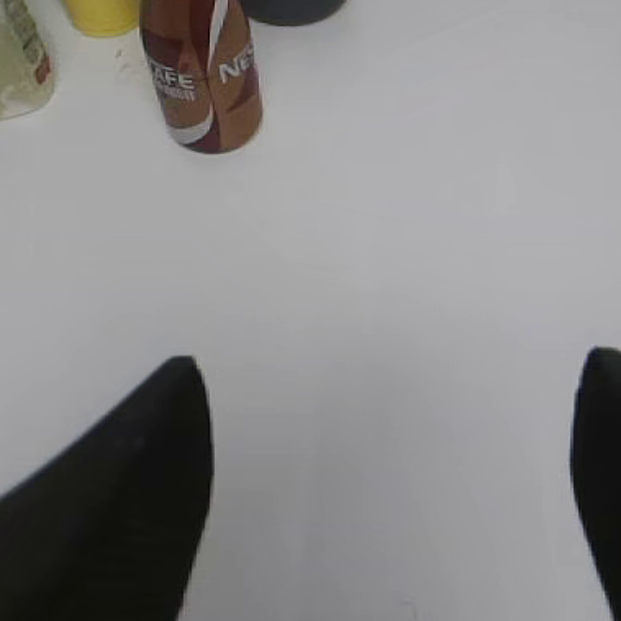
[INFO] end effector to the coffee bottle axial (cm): 30.9
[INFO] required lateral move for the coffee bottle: left
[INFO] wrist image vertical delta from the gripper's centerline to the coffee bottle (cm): up by 0.4
